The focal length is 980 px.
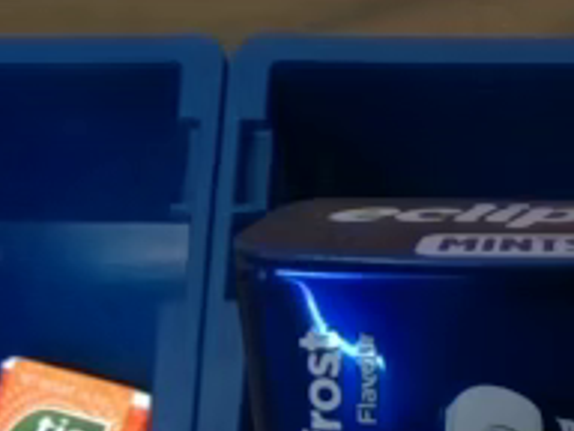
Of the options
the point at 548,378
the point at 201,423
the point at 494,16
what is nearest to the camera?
the point at 548,378

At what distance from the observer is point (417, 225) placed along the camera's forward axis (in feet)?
0.228

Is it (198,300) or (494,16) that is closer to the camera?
(198,300)

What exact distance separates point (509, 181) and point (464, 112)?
0.023 metres

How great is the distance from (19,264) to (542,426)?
20.9 centimetres

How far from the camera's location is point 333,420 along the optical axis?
63 millimetres

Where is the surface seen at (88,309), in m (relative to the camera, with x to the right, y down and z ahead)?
(-0.044, 0.023, 0.247)

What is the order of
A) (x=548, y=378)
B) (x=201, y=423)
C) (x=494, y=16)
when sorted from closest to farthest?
1. (x=548, y=378)
2. (x=201, y=423)
3. (x=494, y=16)

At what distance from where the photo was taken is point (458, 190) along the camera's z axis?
7.90 inches

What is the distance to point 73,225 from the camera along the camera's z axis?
25.5 cm

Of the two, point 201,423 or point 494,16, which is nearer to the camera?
point 201,423

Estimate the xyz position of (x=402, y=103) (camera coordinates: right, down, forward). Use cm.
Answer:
(2.1, -2.0, 17.9)

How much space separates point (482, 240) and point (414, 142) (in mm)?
126

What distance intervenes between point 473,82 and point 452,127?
14 millimetres

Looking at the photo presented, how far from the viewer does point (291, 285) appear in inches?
2.47

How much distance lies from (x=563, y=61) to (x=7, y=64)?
0.095 metres

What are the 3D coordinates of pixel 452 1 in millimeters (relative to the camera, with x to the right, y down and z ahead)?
(44, -56, 260)

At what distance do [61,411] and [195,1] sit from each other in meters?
0.117

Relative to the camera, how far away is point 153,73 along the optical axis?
18.5 centimetres

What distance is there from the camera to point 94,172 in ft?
0.746

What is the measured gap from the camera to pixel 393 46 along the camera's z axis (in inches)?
6.75

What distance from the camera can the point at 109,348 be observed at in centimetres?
24.4
